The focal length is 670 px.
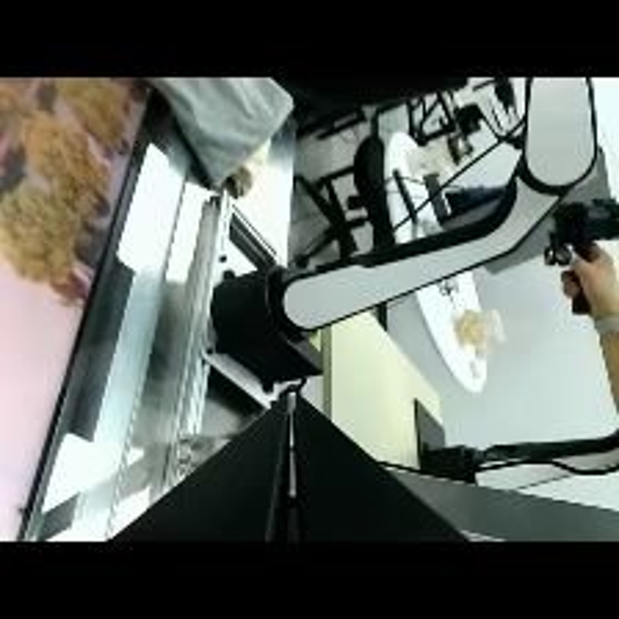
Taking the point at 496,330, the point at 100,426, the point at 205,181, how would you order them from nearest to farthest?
the point at 100,426 < the point at 205,181 < the point at 496,330

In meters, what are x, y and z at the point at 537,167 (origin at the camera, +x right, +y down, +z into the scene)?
(0.223, -0.137, 0.595)

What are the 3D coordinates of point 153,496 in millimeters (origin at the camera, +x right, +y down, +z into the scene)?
(-121, 158, 595)

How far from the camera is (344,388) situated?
935 mm

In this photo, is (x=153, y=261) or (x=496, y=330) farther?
(x=496, y=330)

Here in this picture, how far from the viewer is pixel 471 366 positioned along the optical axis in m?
1.821

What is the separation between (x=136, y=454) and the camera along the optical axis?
59.0cm

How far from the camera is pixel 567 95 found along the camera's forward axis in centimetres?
56.9

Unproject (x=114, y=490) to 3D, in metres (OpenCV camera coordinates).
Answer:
(-0.146, 0.143, 0.556)

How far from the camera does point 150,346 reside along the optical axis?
2.119 ft

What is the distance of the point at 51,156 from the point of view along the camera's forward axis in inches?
23.24

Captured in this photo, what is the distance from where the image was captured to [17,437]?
0.492 metres

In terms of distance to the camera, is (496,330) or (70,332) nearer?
(70,332)

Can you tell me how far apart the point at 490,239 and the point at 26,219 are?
0.420 meters

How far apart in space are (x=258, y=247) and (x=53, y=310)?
381 millimetres

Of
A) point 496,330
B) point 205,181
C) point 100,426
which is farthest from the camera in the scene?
point 496,330

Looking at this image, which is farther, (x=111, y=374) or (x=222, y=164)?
(x=222, y=164)

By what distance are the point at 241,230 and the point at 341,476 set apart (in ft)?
2.468

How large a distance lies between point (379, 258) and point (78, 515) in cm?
36.7

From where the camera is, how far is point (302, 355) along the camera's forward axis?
0.724 m

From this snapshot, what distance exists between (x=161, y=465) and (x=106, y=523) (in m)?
0.086

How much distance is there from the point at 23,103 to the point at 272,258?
40.4 centimetres

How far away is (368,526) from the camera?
10.9cm
